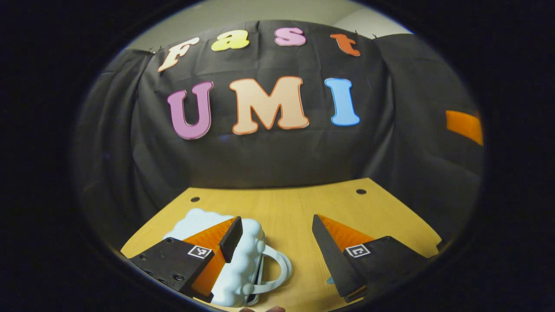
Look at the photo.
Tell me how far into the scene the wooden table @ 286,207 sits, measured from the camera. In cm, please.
52.0 cm

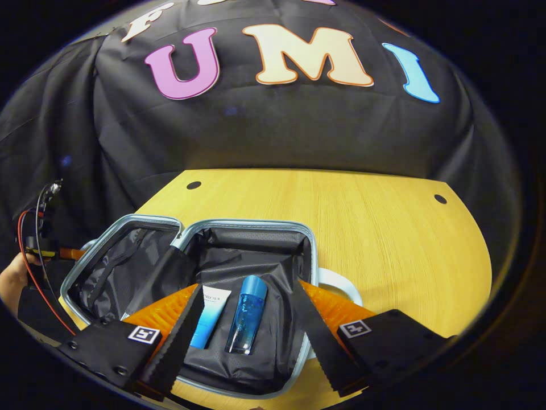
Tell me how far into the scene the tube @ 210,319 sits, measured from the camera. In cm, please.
22.2 cm

